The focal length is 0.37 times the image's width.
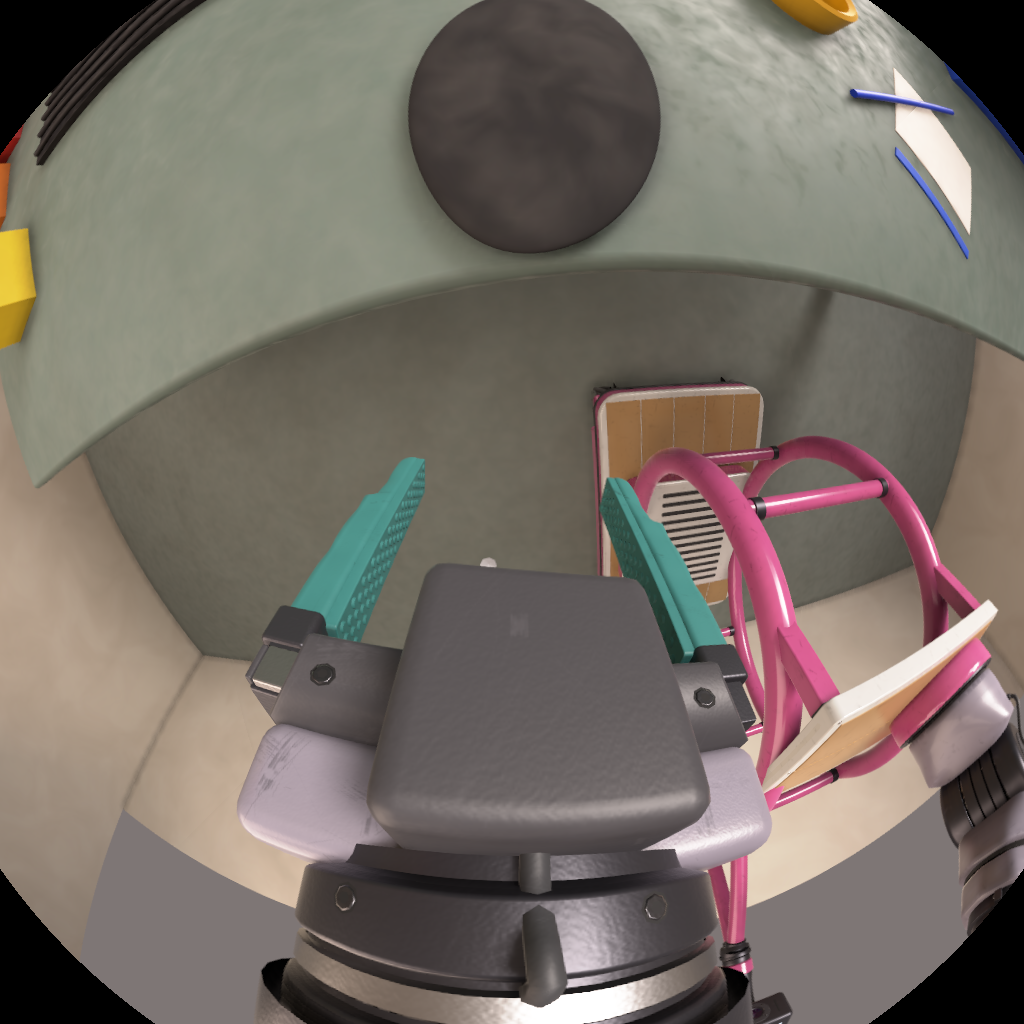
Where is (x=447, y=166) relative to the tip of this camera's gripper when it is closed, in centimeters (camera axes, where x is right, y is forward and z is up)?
(-4.8, 2.1, 23.9)

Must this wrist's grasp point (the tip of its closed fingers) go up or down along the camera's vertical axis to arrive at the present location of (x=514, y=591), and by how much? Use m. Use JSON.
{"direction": "down", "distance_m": 0.023}

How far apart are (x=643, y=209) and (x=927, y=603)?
64.1cm

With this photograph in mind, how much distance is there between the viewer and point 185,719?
134.9 centimetres

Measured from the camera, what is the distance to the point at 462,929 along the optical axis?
18 mm

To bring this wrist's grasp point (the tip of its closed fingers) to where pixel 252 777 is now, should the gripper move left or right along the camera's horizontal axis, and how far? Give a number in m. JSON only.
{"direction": "left", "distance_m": 0.038}

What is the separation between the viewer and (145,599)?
4.699 feet

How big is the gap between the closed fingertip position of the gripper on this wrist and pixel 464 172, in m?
0.236

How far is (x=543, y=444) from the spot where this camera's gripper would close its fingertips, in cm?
98.5

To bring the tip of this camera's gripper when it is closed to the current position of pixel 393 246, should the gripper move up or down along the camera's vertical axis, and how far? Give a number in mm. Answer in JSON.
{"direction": "up", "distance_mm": 198}

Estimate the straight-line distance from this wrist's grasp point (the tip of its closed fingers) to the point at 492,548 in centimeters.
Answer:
116.6

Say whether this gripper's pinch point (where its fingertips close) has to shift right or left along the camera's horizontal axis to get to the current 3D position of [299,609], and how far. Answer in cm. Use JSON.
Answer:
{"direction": "left", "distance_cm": 5.0}

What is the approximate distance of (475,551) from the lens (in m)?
1.330

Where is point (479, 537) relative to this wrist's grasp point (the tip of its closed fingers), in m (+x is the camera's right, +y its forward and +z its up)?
(-0.114, 1.132, -0.101)

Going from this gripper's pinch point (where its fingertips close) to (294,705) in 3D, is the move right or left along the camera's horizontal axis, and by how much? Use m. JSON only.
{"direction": "left", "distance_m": 0.036}

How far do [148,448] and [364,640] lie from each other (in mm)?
1363

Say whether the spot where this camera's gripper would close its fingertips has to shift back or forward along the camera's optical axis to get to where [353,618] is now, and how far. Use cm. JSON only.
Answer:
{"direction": "back", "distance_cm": 8.3}

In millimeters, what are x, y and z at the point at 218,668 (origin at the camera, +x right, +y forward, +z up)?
(-1842, 1711, -982)

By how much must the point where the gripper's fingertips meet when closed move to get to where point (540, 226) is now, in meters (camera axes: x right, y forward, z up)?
(0.019, 0.048, 0.193)

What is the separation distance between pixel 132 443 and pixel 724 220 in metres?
2.089
